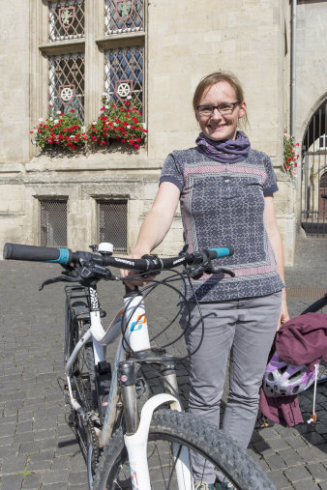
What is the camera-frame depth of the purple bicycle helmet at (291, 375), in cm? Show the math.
Opposite edges: (263, 375), (315, 375)
Actual size parallel to the image plane ≈ 27.7 cm
Size in pixels = 315 - 263 = 52 px
Focal length ≈ 480 px
Depth = focal length · actual size / size in pixels = 480 · 27.7 / 52 = 255.7 cm
